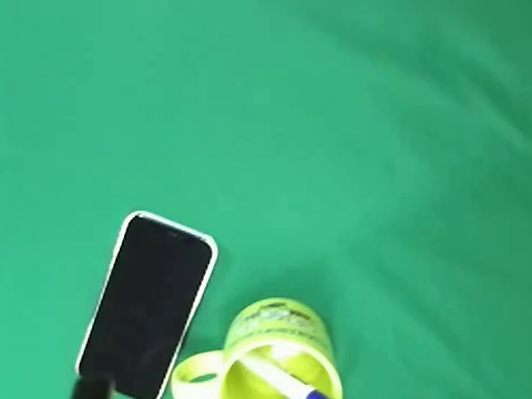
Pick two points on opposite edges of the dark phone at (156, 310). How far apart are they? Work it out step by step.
True size ≈ 7.2 cm
Endpoints: (102, 290), (188, 323)
Size in the image = √((188 - 102)² + (323 - 290)²) = 92 px
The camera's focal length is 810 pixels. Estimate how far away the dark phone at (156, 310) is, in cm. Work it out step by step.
Distance = focal length · true size / size in the image = 810 · 7.2 / 92 = 63.4 cm
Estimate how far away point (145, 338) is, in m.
0.648
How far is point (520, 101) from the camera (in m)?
0.567
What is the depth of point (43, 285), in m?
0.651
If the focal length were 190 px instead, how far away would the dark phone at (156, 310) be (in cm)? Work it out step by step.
Distance = focal length · true size / size in the image = 190 · 7.2 / 92 = 14.9 cm
